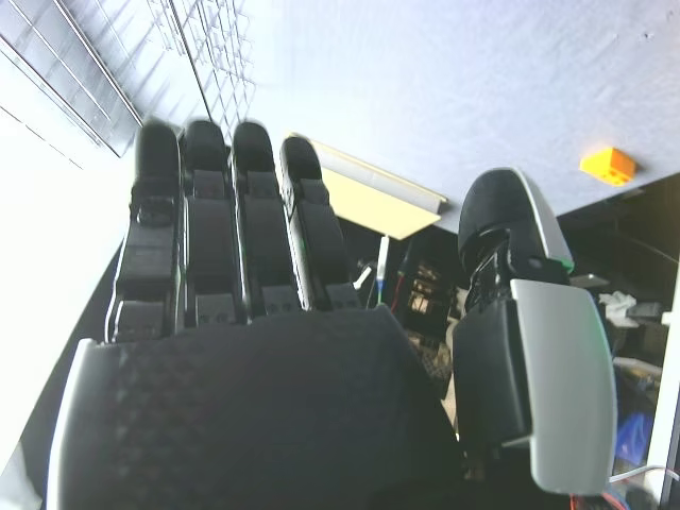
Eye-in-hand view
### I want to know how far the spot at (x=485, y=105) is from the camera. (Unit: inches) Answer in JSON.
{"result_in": 11.6}

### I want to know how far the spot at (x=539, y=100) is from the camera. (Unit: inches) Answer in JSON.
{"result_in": 10.5}

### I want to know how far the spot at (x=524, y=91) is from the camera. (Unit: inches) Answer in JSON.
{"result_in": 10.3}

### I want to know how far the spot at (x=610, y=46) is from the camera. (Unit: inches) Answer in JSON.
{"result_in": 8.0}

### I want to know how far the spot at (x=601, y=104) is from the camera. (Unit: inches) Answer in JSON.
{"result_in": 9.7}

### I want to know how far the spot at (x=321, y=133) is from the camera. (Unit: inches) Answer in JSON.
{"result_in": 17.1}

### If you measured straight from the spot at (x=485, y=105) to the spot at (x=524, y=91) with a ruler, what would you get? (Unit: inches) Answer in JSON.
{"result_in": 1.4}

